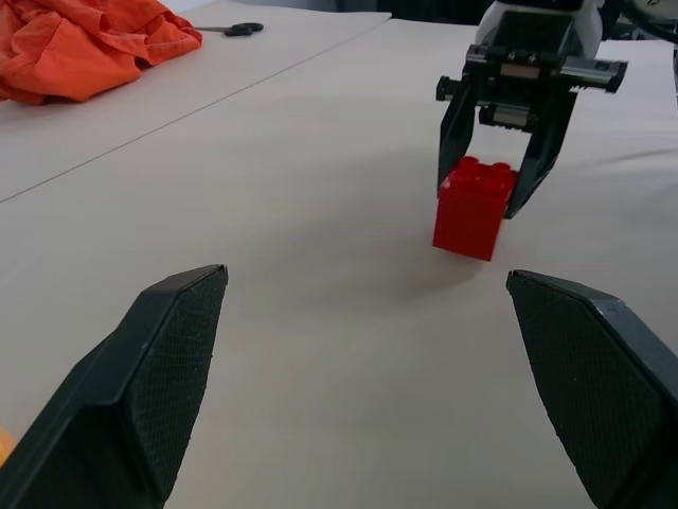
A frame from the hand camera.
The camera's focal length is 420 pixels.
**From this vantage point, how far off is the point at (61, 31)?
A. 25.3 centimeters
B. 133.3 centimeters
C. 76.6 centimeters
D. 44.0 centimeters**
D

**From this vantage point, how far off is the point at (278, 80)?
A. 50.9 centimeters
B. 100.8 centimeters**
A

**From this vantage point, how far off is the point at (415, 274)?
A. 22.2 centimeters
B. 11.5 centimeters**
A

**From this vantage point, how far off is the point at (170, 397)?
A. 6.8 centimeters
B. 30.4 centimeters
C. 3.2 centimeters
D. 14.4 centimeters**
A

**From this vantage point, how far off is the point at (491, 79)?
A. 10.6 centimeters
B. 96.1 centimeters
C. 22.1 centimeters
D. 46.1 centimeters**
C

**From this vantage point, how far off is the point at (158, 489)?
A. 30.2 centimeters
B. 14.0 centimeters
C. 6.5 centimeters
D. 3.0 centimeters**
C

